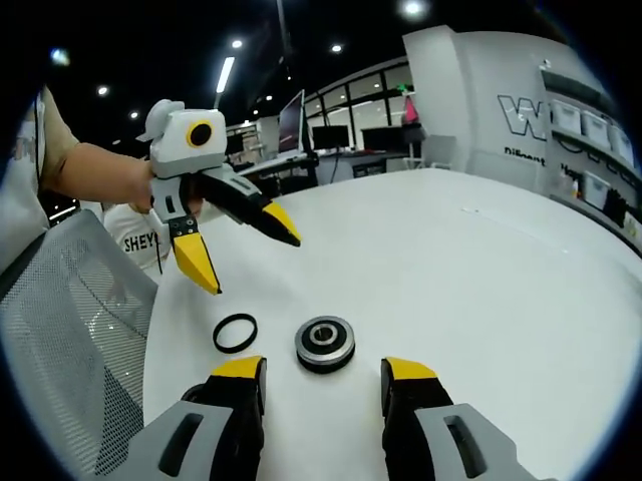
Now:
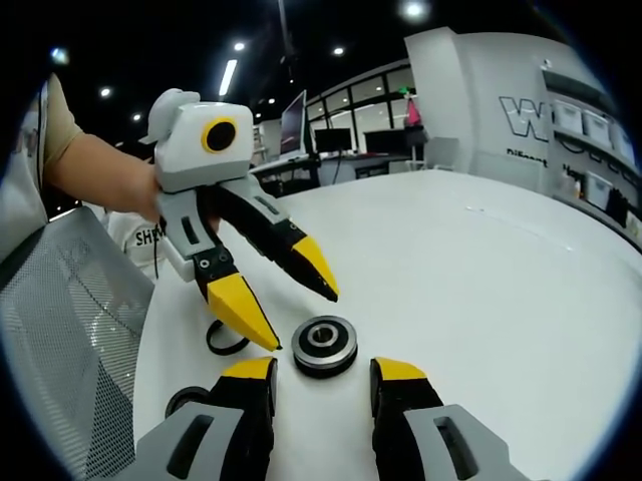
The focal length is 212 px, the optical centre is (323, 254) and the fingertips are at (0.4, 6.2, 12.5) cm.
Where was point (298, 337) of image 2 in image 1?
[300, 335]
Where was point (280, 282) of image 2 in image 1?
[281, 281]
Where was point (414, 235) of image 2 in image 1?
[410, 236]
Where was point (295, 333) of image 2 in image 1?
[298, 332]
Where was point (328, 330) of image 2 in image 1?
[328, 329]
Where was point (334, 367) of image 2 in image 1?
[333, 363]
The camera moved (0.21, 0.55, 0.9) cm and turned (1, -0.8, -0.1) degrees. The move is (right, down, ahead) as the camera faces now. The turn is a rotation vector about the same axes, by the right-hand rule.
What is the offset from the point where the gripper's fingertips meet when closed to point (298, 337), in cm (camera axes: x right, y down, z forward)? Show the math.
In image 1: (300, 335)
Lens distortion: small
Corrected for the turn = (300, 335) rotated by (-1, 0.8, 0.1) degrees = (303, 339)
Shift in x = 303 - 298 = 5 px, too small to triangulate
Depth by eye: about 13.1 cm
Right of the camera: about -1.6 cm
Down from the camera: about 5.4 cm
From the fingertips = (right, down, depth) - fingertips = (-1.6, 5.4, 13.1) - (0.4, 6.2, 12.5) = (-2.0, -0.8, 0.6) cm
If I closed now, would that point be between the fingertips? maybe
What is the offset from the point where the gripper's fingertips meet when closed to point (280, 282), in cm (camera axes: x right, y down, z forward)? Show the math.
In image 1: (281, 281)
Lens distortion: small
Corrected for the turn = (281, 281) rotated by (-1, 0.8, 0.1) degrees = (284, 285)
Shift in x = 284 - 280 = 4 px, too small to triangulate
Depth by eye: about 22.2 cm
Right of the camera = (x - centre x) * depth / focal length = (280 - 323) * 22.2 / 212 = -4.5 cm
Down from the camera = (y - centre y) * depth / focal length = (282 - 254) * 22.2 / 212 = 2.9 cm
From the fingertips = (right, down, depth) - fingertips = (-4.5, 2.9, 22.2) - (0.4, 6.2, 12.5) = (-4.9, -3.3, 9.7) cm
If I closed now, would that point be between the fingertips? no
